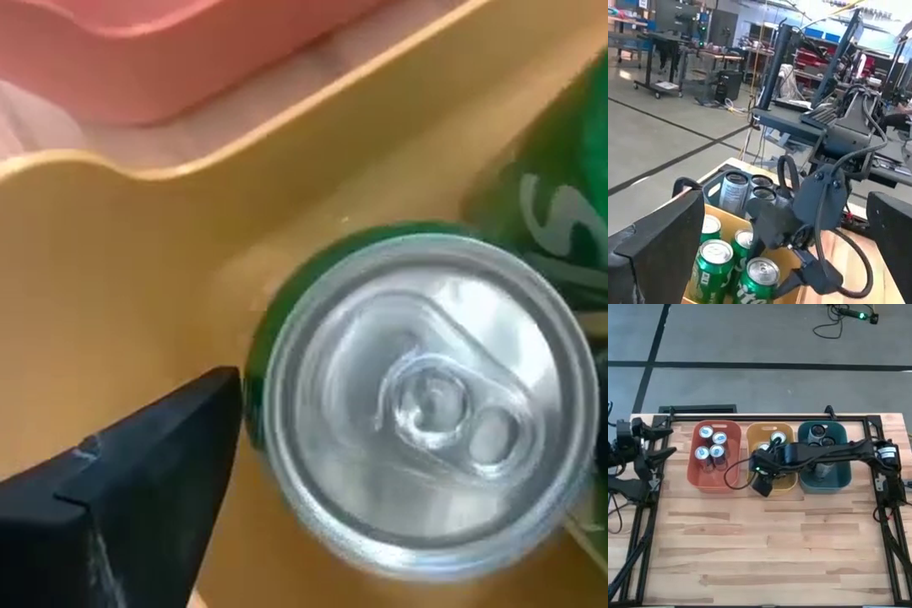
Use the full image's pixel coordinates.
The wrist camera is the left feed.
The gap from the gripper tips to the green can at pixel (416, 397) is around 0.026 m.
